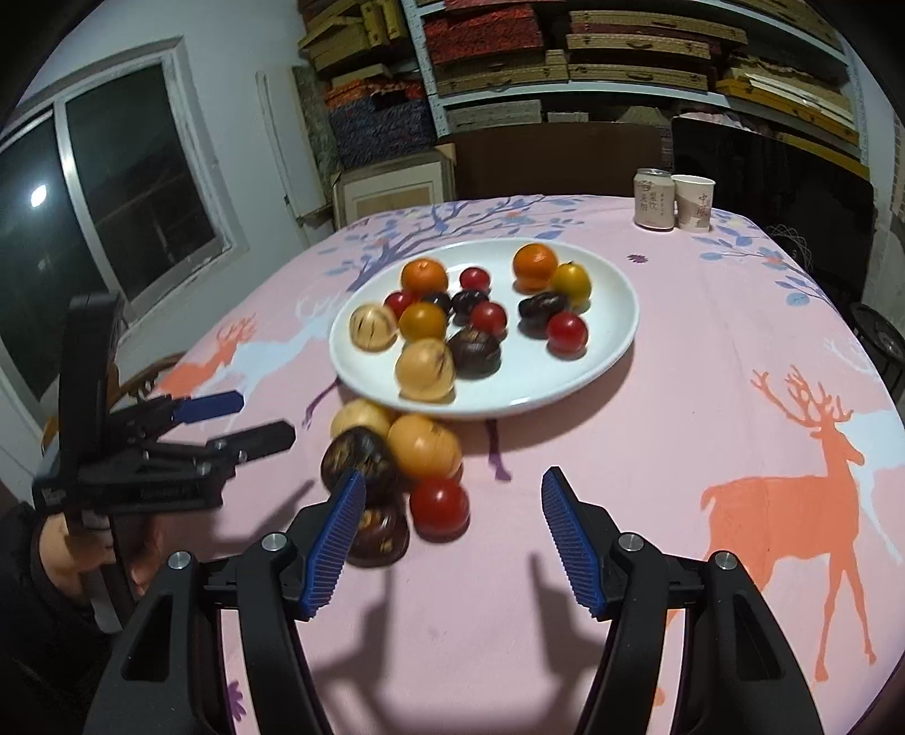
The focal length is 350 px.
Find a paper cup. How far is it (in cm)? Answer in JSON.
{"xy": [693, 203], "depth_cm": 37.5}
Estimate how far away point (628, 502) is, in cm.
16.4
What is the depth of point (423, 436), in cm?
18.6
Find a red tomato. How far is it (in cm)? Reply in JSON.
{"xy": [439, 505], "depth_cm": 16.3}
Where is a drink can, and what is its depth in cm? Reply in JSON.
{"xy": [655, 199], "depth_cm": 39.2}
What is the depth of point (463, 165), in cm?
123.4
